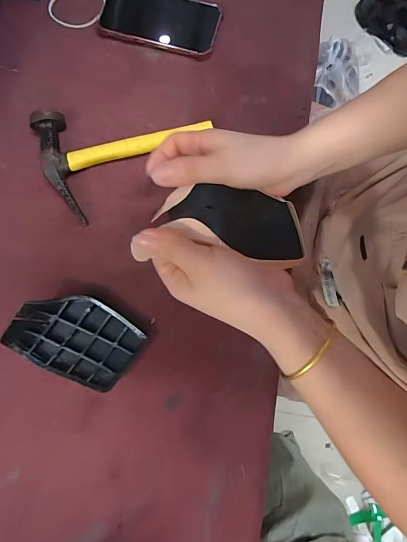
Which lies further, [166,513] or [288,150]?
[166,513]

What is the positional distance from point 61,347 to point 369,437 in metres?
0.30

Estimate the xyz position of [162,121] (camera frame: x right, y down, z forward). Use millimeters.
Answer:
(-50, -190, 388)

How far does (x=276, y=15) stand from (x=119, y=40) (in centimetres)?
20.6

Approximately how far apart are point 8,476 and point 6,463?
0.039 feet

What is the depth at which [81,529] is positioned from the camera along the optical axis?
373 millimetres

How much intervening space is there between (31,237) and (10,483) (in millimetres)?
250

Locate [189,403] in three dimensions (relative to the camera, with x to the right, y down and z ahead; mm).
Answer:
(-11, 133, 371)

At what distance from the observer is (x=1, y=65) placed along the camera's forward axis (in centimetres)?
39.7

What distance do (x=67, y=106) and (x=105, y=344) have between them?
287mm

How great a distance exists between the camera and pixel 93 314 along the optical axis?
14.77 inches

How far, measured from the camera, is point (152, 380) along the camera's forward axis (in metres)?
0.37

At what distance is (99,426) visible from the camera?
378 millimetres

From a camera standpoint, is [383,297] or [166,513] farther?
[166,513]

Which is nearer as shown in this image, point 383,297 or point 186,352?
point 383,297

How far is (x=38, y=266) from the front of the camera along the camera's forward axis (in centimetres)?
38.9

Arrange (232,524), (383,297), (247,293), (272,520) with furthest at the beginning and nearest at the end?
(272,520) > (232,524) > (383,297) > (247,293)

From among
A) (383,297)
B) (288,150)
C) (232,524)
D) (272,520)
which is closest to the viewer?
(288,150)

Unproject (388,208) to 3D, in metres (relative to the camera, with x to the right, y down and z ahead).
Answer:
(0.210, -0.073, 0.339)

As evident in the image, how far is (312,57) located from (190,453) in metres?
0.48

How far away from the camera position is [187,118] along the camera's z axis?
38.6 centimetres

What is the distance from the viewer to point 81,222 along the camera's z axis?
1.263 feet

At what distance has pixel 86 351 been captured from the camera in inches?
14.79
